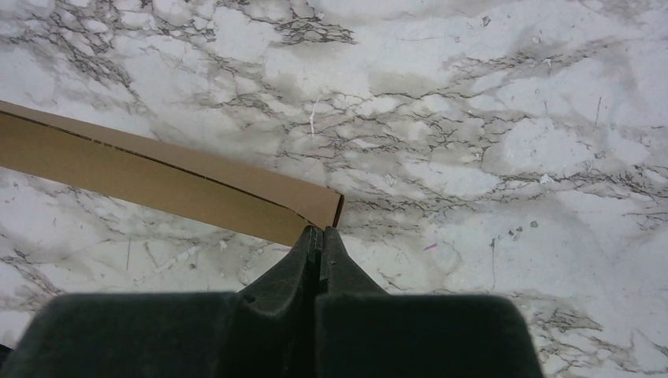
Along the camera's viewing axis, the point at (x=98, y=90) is 0.313 m out.
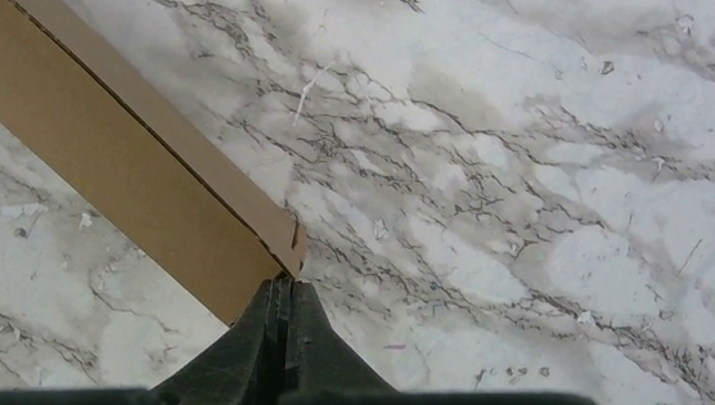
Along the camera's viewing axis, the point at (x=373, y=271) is 0.304 m out.
